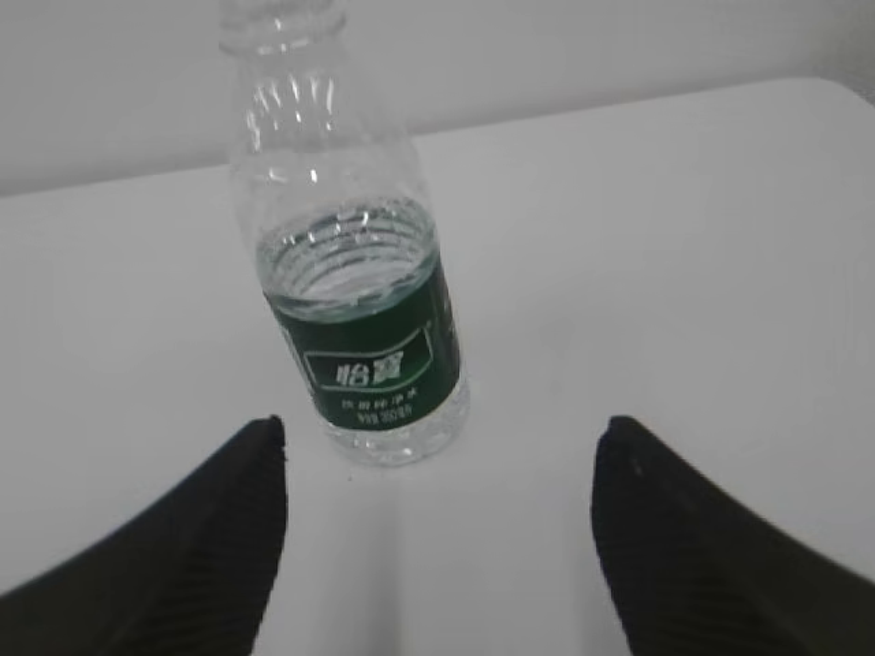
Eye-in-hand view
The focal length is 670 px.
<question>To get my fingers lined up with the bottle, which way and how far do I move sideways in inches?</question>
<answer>1.1 inches to the left</answer>
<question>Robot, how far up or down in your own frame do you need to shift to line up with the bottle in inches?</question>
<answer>1.0 inches up</answer>
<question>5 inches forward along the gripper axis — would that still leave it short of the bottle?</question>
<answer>No</answer>
